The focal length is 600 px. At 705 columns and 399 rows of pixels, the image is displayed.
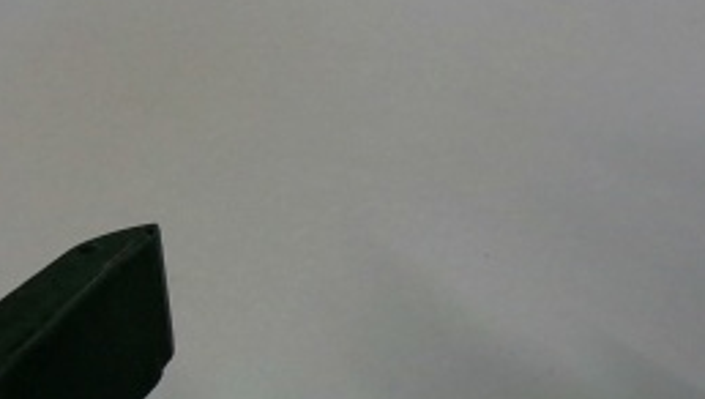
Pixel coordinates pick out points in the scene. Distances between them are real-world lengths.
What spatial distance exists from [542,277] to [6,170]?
19.0 cm

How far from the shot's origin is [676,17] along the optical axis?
182 mm

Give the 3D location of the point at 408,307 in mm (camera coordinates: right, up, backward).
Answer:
(14, -26, -144)

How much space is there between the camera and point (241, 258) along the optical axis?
6.60 inches

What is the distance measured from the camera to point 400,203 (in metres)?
0.165

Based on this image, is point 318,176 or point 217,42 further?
point 217,42

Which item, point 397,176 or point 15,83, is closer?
point 397,176

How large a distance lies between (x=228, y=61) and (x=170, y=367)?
124mm

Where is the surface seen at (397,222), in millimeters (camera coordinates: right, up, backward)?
(13, -6, -161)

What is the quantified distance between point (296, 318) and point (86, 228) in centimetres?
8.3

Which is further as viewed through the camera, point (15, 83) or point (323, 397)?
point (15, 83)

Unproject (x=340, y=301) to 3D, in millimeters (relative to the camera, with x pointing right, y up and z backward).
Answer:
(-3, -26, -150)

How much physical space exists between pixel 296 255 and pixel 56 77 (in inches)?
6.14

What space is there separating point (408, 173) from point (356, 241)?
0.026 metres

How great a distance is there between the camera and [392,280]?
15.0 cm

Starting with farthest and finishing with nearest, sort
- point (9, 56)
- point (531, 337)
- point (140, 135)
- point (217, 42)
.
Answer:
point (9, 56)
point (217, 42)
point (140, 135)
point (531, 337)

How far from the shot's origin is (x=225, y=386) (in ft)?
0.474

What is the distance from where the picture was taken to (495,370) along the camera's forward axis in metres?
0.129

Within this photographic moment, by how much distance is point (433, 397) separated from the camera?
12.9 cm

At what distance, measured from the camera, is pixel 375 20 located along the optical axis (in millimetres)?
223

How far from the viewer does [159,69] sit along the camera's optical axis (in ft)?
0.785

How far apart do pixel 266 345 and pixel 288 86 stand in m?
0.098

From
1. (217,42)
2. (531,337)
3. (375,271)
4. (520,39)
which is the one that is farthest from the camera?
(217,42)
